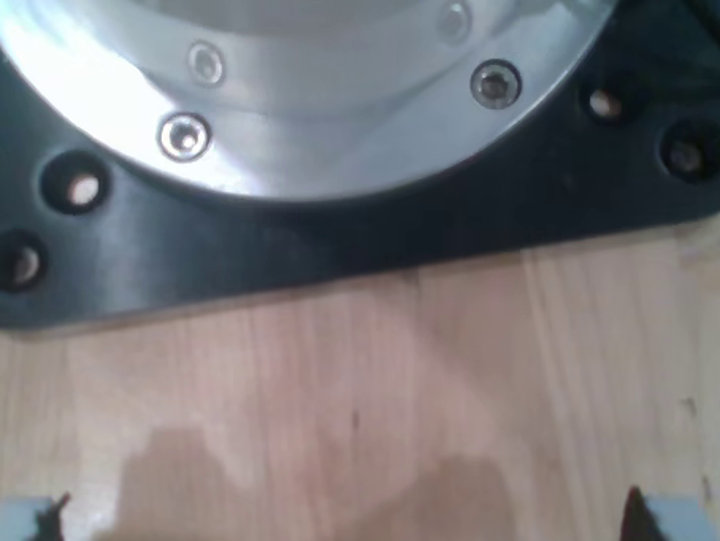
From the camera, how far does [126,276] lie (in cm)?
17.3

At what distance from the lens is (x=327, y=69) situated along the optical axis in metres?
0.15

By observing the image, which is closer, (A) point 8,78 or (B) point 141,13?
(B) point 141,13

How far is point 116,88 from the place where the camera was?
0.17 metres

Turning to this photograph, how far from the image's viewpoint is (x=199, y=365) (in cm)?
17.5

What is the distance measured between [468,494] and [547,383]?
24 millimetres

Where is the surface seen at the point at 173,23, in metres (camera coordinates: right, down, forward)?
(-0.028, -0.038, 0.148)

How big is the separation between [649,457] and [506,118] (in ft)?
0.21

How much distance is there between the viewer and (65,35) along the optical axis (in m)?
0.17

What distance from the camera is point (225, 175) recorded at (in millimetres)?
163

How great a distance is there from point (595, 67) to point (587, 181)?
21 millimetres

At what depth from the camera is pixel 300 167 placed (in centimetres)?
16.3

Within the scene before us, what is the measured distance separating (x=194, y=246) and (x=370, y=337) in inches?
1.40

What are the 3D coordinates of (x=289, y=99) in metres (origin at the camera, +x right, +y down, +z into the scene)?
(-0.012, -0.028, 0.160)

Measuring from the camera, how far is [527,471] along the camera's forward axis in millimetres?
171

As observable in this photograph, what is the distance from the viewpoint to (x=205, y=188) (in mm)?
164

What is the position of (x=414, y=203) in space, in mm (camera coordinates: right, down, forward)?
(10, -12, 173)

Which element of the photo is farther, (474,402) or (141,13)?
(474,402)

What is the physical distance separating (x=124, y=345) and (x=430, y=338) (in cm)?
5.5

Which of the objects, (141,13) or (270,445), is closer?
(141,13)
